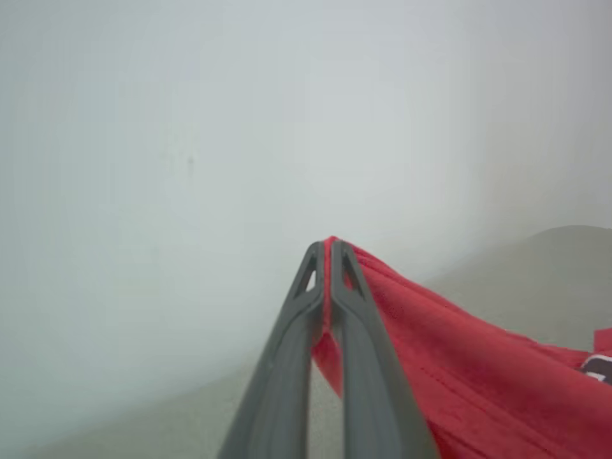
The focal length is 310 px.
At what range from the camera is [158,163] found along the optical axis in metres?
0.439

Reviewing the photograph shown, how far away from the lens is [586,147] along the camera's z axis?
0.729 metres

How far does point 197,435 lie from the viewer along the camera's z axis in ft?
0.954

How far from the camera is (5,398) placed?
41.9cm

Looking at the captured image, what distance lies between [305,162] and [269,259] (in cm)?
17.0

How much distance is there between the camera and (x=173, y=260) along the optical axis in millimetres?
466

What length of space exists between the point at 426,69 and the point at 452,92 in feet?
0.235

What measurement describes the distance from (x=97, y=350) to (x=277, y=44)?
0.525 metres

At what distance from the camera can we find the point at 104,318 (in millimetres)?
448

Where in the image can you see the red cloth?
(488, 382)

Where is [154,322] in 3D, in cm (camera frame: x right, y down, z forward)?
(-23.0, 14.3, 47.1)

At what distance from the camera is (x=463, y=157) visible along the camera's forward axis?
61.0 centimetres

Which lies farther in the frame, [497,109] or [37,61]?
[497,109]

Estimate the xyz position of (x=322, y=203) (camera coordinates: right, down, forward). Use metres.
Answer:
(0.030, -0.044, 0.529)

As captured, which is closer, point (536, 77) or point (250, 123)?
point (250, 123)

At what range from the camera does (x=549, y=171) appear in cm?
70.1

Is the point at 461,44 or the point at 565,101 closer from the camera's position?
the point at 461,44

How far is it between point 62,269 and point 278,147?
34.7 cm
